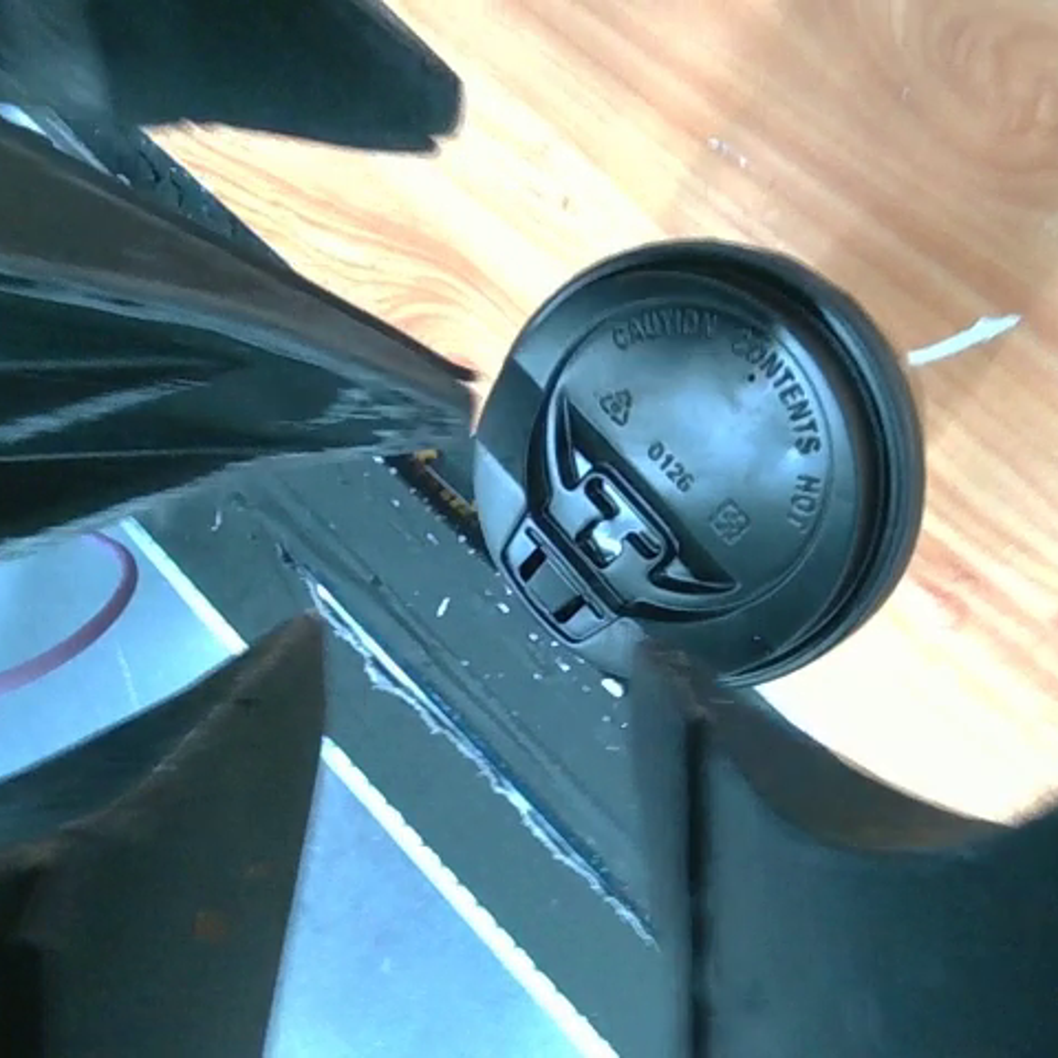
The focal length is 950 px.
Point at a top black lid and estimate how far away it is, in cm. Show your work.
Position in the image: (699, 457)
Edge pixels: (479, 462), (922, 462)
Apparent size = 922 - 479 = 443 px
True size ~ 8.5 cm
Depth = focal length * true size / apparent size = 950 * 8.5 / 443 = 18.2 cm
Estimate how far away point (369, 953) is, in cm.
41.1
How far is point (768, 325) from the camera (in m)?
0.164
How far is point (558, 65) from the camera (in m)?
0.280
